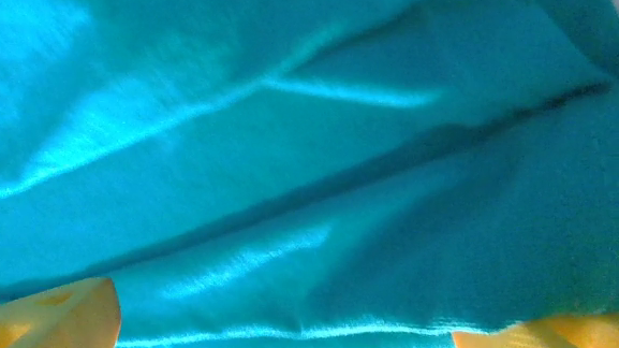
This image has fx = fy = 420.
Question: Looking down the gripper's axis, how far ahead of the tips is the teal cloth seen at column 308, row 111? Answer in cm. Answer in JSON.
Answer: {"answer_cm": 3.5}

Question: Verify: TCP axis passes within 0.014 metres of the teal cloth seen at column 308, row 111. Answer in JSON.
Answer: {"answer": false}

